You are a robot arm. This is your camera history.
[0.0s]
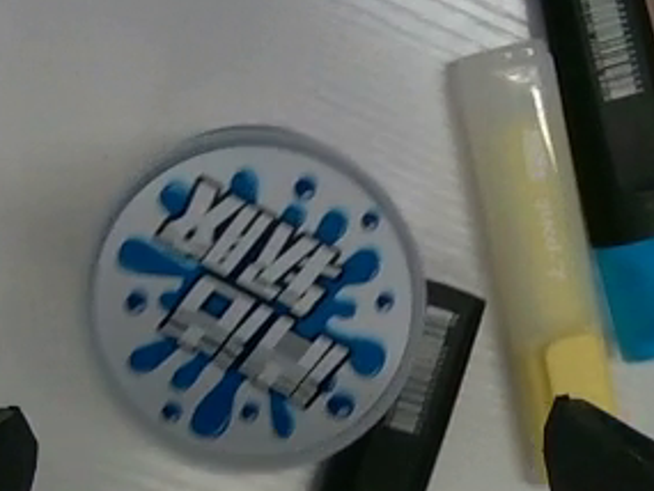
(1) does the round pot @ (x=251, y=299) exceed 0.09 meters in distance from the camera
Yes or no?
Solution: Yes.
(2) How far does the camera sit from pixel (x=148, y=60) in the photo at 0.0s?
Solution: It's about 0.223 meters away.
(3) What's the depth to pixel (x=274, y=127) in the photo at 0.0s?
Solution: Its depth is about 0.227 meters.
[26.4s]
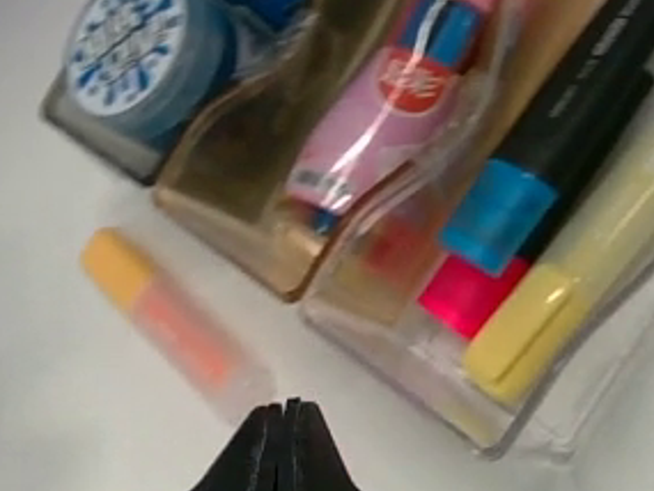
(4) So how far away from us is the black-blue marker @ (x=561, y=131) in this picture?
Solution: It's roughly 0.281 meters from the lens.
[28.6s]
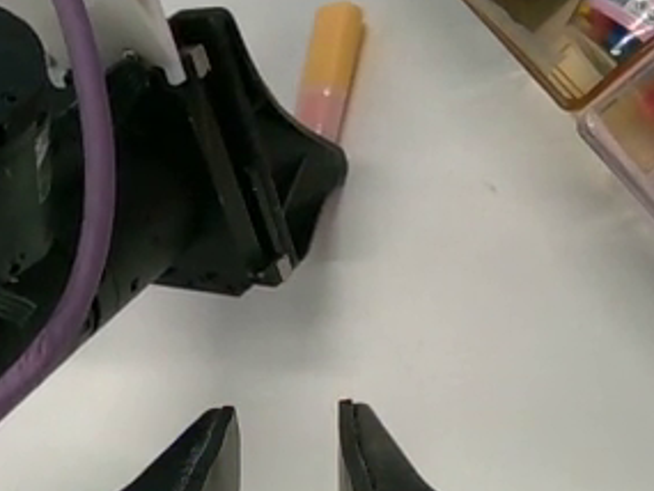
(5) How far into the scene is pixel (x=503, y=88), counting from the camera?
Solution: Looks like 0.368 meters.
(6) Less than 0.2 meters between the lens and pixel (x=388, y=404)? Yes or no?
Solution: No.
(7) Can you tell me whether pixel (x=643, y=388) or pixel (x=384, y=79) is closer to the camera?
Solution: Pixel (x=643, y=388) is closest.
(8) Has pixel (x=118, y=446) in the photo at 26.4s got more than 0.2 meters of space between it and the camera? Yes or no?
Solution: Yes.
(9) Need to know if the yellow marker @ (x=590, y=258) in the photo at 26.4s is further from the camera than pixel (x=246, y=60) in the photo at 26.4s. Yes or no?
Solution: No.
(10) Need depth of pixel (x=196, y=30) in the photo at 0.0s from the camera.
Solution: I'd say 0.223 meters.
